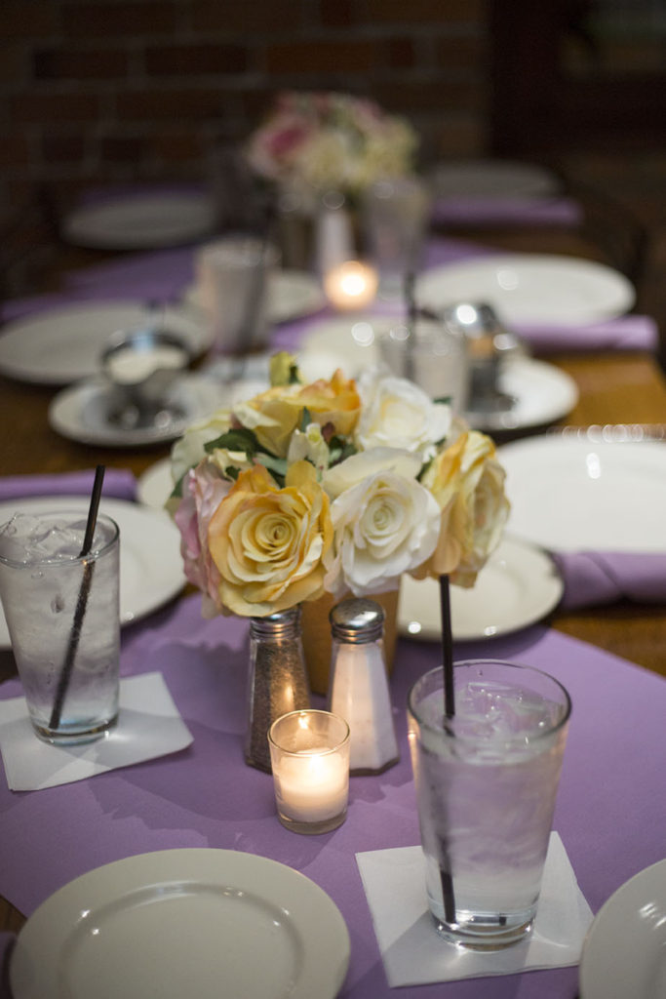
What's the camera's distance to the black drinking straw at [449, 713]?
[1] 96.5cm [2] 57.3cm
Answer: [1]
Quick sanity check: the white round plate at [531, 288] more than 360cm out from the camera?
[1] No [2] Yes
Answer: [1]
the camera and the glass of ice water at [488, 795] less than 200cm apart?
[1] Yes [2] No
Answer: [1]
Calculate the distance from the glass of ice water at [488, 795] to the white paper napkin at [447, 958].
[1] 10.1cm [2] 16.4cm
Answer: [1]
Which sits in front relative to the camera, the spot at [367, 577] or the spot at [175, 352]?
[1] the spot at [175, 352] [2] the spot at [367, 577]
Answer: [2]
